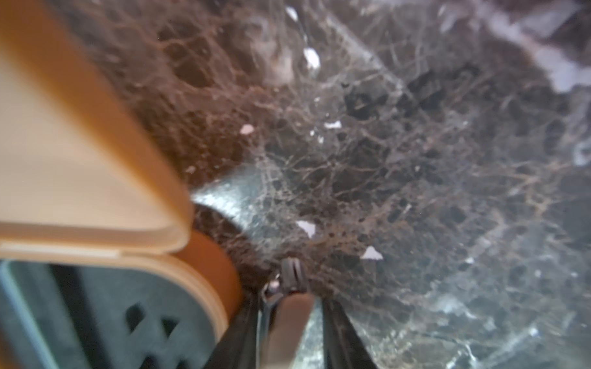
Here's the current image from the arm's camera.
camera to the clipper at column 284, row 325 distance pls
No need to be exact. 8 cm
Work out how far the clipper at column 284, row 325 is from pixel column 526, row 335. No need to be exact. 11 cm
camera to pixel column 422, row 355 distance pls
No need to be exact. 11 cm
